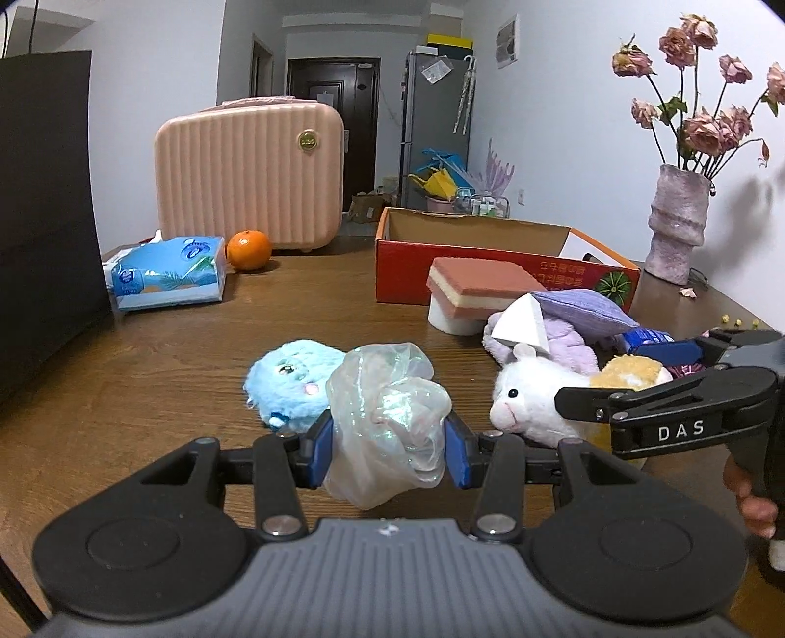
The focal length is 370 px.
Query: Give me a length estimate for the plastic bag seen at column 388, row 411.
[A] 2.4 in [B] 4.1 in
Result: [A]
